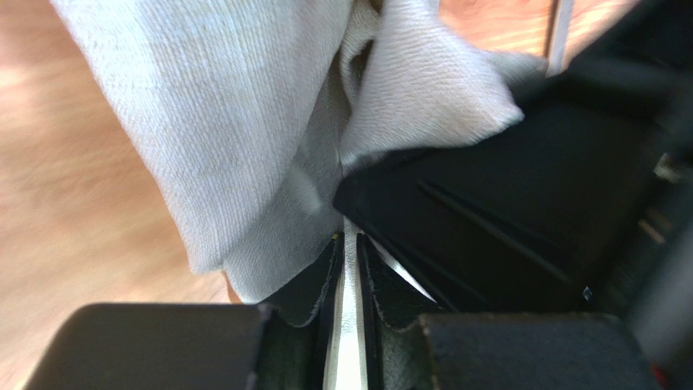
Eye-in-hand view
**Measure the point at (587, 184) to the point at (411, 246), straight line.
a: 6 in
b: 2 in
c: 3 in
d: 4 in**
b: 2 in

**From this vantage point, how far off is the napkin at (236, 122)?
a: 2 in
b: 1 in
c: 4 in**
c: 4 in

**Please report the distance between the lens and the point at (492, 214).
a: 1 in
b: 3 in
c: 6 in
d: 2 in**
b: 3 in

**What's the depth to the point at (138, 56)? (Unit: inches) Roughly is fine.**
3 in

**Guess how far the point at (335, 255) is from the lens. (Unit: inches) Roughly is fine.**
5 in

**closest to cam between the point at (411, 246) and the point at (587, 184)?
a: the point at (587, 184)
b: the point at (411, 246)**
a: the point at (587, 184)

**How far is the napkin at (236, 122) to the point at (618, 81)?
a: 2 in
b: 3 in**
b: 3 in

**How far is the point at (129, 100) from where the picture was taken?
a: 3 in
b: 7 in**
a: 3 in

